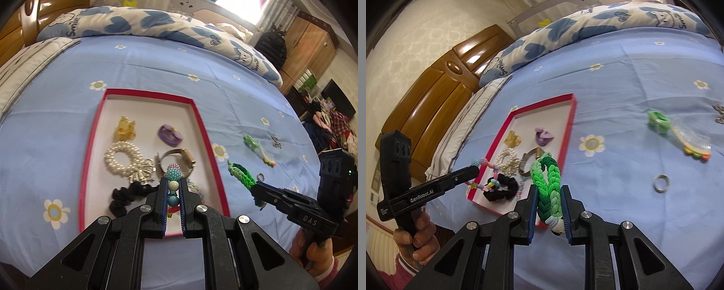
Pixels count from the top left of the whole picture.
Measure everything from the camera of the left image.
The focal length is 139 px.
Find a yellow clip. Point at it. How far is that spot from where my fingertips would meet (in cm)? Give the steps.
Where the fingertips would meet: pixel (172, 183), depth ≈ 13.1 cm
Yellow clip: pixel (125, 131), depth ≈ 22.3 cm
Ahead = object depth - fingertip depth = 22.3 - 13.1 = 9.2 cm
Right of the fingertips ≈ -8.0 cm
Down from the fingertips ≈ -6.0 cm
Straight-line distance = sqrt(ahead^2 + right^2 + down^2) = sqrt(9.2^2 + (-8.0)^2 + (-6.0)^2) = 13.6 cm
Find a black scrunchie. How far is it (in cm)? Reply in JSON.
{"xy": [125, 198], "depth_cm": 16.6}
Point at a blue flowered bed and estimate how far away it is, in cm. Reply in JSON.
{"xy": [156, 66], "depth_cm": 41.8}
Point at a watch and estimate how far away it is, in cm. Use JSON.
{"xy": [177, 159], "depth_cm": 25.0}
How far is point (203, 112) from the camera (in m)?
0.36
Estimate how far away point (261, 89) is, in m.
0.69
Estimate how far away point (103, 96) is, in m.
0.25
